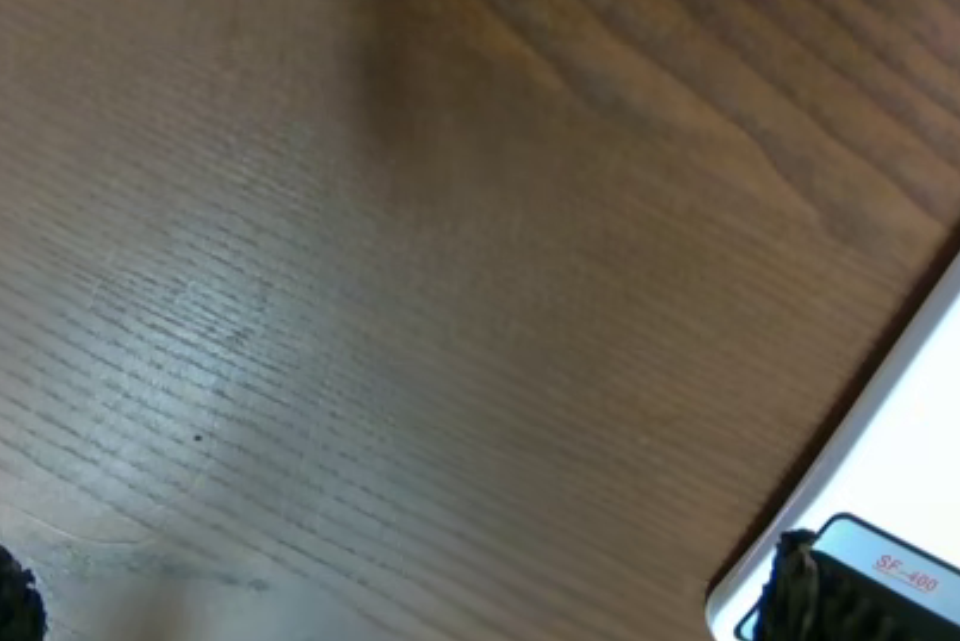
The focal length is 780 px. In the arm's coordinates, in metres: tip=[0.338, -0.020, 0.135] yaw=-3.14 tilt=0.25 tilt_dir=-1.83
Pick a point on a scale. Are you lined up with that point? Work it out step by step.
Scale: at (944, 499)
Where the gripper would land: (367, 332)
Offset right in the image ≈ 0.173 m
Offset up in the image ≈ -0.045 m
Image right, in the arm's axes = (cos(yaw), sin(yaw)) = (cos(-3.14), sin(-3.14)) = (-1.000, -0.002)
Image up, in the arm's axes = (-sin(yaw), cos(yaw)) = (0.002, -1.000)
Move = offset right · image right + offset up · image up = 0.173 · (-1.000, -0.002) + (-0.045) · (0.002, -1.000) = (-0.173, 0.045) m
Target = tip + move = (0.338, -0.020) + (-0.173, 0.045) = (0.165, 0.025) m
Distance to move = √((-0.173)² + 0.045²) = 0.179 m
Lined up (within 0.02 m)? 0.179 ≥ 0.02, so no
